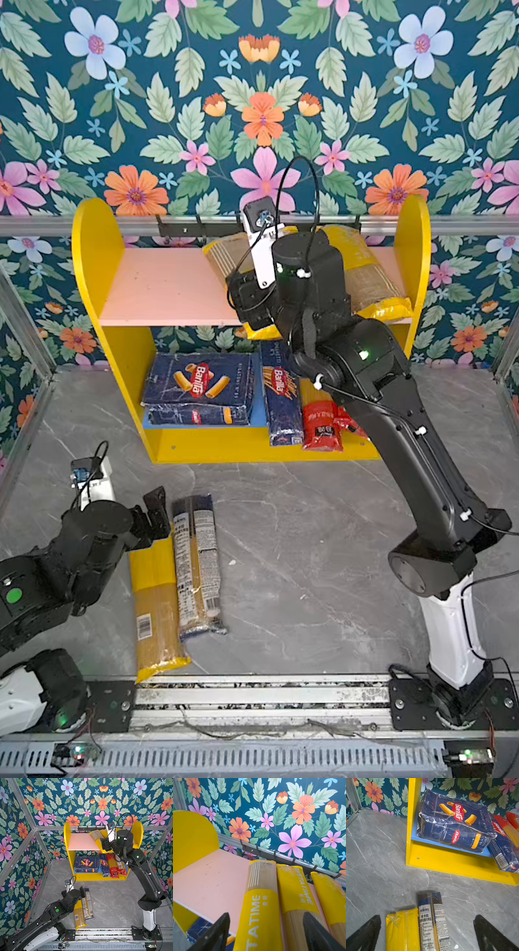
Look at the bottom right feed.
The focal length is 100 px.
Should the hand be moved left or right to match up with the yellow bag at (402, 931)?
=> Left.
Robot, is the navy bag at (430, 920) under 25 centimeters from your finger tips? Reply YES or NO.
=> YES.
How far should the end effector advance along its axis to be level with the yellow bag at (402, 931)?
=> 0.091 meters.
